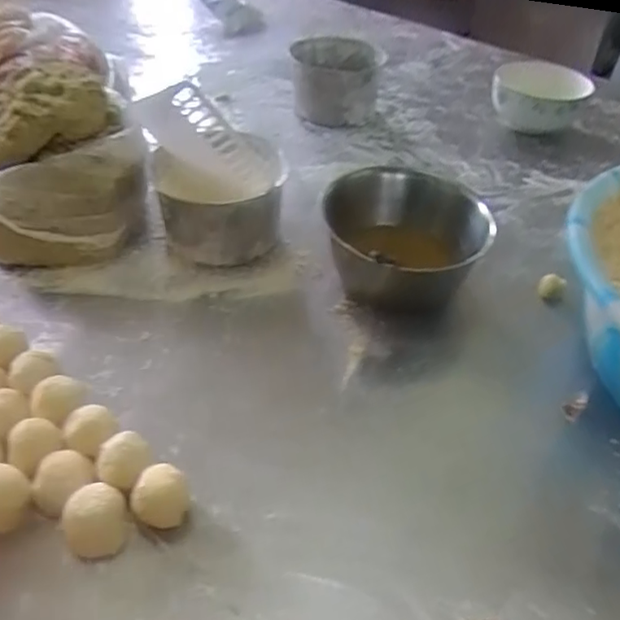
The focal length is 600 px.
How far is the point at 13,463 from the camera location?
17.76 inches

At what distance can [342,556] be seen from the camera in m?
0.443

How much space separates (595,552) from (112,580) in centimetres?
35.1

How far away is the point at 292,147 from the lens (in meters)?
0.933

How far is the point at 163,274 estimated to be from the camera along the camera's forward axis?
652 mm

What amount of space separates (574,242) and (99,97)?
19.93 inches

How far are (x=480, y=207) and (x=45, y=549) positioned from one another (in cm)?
48.3

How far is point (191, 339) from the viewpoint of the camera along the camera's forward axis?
582 millimetres

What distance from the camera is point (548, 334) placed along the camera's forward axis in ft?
2.063

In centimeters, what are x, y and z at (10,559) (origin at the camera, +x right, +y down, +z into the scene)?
(-21.2, 17.7, 42.7)

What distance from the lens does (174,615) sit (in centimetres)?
40.1

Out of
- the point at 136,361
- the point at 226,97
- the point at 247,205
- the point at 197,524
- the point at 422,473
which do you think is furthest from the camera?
the point at 226,97

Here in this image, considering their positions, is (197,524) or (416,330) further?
(416,330)

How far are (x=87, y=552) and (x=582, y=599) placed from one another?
35.0 centimetres

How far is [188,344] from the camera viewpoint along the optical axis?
22.77 inches

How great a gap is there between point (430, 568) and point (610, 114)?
0.881 meters

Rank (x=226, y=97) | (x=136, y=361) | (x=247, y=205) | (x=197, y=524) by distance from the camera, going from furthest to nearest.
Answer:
(x=226, y=97) > (x=247, y=205) > (x=136, y=361) > (x=197, y=524)

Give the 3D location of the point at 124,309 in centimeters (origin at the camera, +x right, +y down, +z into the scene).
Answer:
(-18.9, 0.0, 61.6)

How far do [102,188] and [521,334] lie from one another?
18.31 inches

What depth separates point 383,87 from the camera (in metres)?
1.017

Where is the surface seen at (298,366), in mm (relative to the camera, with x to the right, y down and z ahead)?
(-11, 52, 560)

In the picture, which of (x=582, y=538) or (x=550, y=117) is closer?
(x=582, y=538)

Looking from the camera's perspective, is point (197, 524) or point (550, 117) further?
point (550, 117)
